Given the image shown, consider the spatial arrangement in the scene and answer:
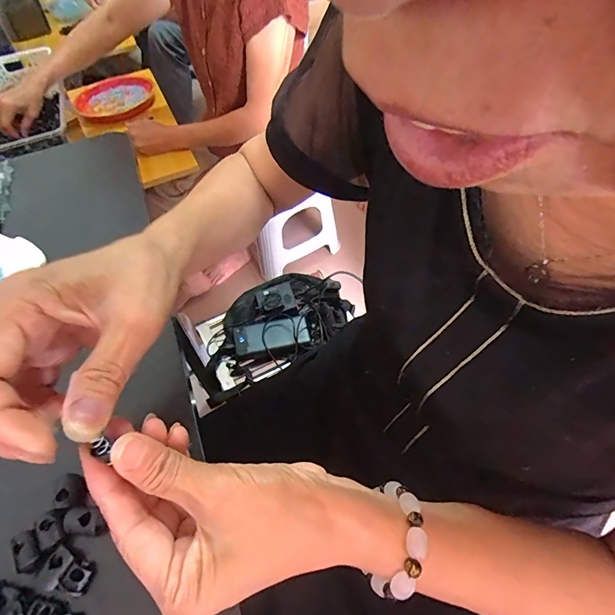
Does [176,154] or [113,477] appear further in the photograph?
[176,154]

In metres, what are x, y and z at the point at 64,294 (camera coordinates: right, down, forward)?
(-0.112, -0.005, 0.170)

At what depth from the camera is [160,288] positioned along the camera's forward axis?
194 mm

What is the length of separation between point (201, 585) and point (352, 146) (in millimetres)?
280

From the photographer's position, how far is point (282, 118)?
31.7 cm

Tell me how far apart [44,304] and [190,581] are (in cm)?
13.7

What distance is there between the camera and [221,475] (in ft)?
0.56

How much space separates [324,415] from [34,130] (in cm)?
86.7

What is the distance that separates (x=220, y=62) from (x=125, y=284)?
2.535ft

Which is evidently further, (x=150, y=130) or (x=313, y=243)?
(x=313, y=243)

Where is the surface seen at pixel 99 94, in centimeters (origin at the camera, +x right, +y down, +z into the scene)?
(-55.4, -56.5, 101.5)

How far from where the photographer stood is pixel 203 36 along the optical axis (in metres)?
0.79

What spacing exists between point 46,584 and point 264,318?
0.59 m

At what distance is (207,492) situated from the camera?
0.540 ft

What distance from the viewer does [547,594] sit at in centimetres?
21.3

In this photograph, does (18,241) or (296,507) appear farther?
(18,241)

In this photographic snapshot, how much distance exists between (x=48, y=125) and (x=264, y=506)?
977mm

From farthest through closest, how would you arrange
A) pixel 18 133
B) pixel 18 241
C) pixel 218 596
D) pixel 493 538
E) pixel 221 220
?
pixel 18 133
pixel 18 241
pixel 221 220
pixel 493 538
pixel 218 596

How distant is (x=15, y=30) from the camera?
3.867 ft

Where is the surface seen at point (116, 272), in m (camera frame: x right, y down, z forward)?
(-0.096, -0.017, 0.188)

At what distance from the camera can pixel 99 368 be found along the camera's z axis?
0.559 ft

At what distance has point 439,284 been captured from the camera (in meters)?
0.24

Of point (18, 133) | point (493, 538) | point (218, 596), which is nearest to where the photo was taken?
point (218, 596)
